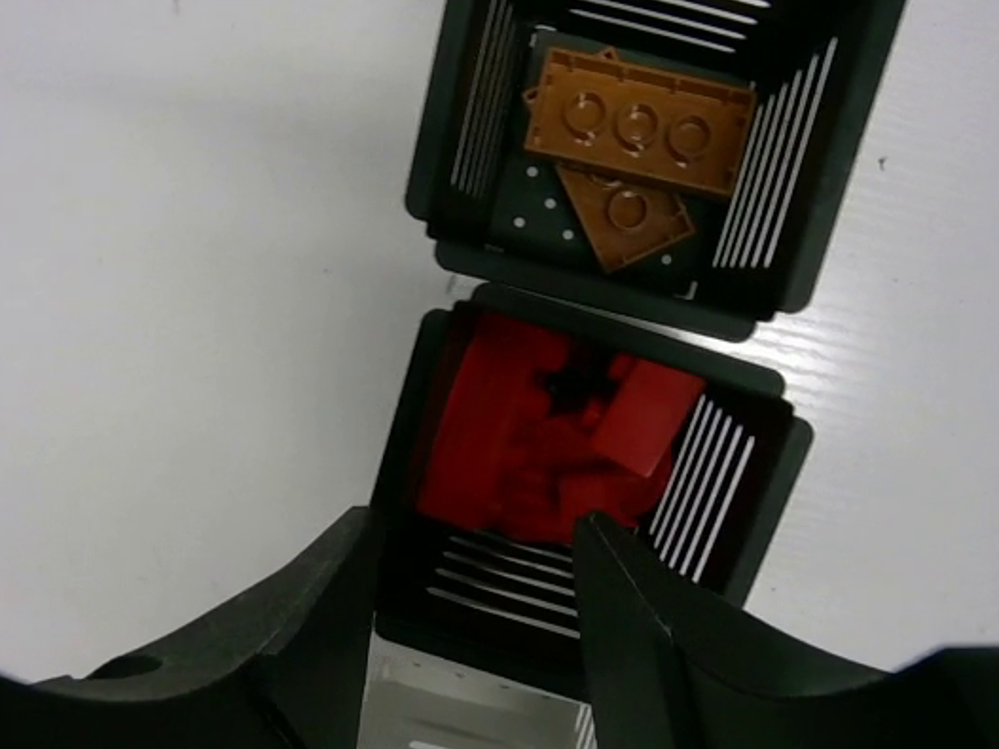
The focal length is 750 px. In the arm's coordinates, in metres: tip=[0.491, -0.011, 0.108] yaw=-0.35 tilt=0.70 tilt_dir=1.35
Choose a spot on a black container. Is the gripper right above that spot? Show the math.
Black container: pixel (797, 25)
Where the gripper would land: (499, 458)
Offset right in the image ≈ 0.071 m
Offset up in the image ≈ 0.107 m
Image right, in the arm's axes = (cos(yaw), sin(yaw)) = (cos(-0.35), sin(-0.35)) = (0.939, -0.343)
Image up, in the arm's axes = (-sin(yaw), cos(yaw)) = (0.343, 0.939)
Move = offset right × image right + offset up × image up = 0.071 × (0.939, -0.343) + 0.107 × (0.343, 0.939) = (0.103, 0.076) m
Target = tip + move = (0.491, -0.011) + (0.103, 0.076) = (0.594, 0.065) m
Distance to move = √(0.103² + 0.076²) = 0.128 m
Lined up (within 0.02 m)? 0.128 ≥ 0.02, so no
